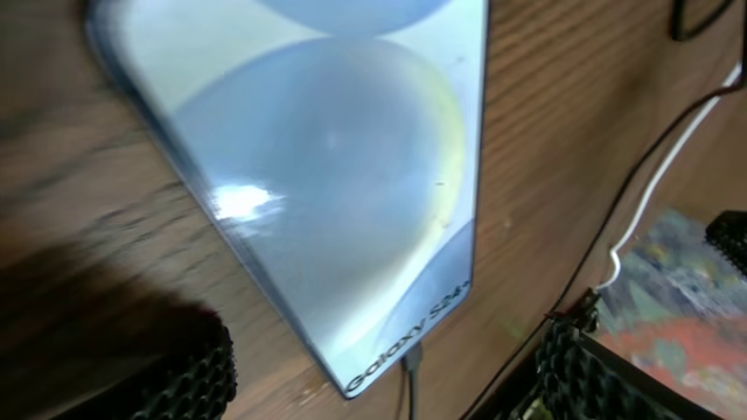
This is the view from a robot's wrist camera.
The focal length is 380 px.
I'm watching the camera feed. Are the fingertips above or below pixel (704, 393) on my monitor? In the camera image, the fingertips are above pixel (704, 393).
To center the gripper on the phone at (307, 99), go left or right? Looks like left.
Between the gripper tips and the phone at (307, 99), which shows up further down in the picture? In the picture, the gripper tips appear further down.
